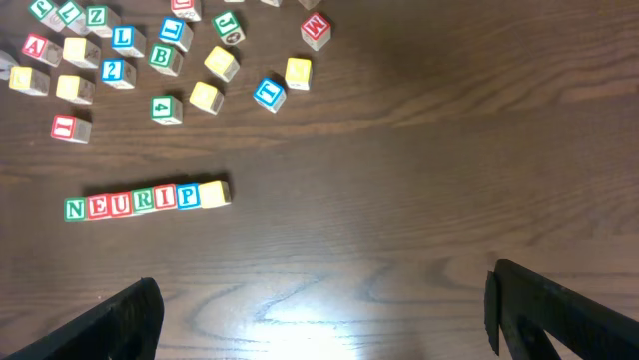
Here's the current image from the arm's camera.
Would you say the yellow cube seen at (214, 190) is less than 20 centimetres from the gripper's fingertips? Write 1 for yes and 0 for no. 0
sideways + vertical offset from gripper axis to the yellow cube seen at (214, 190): left 13.2 centimetres; down 11.4 centimetres
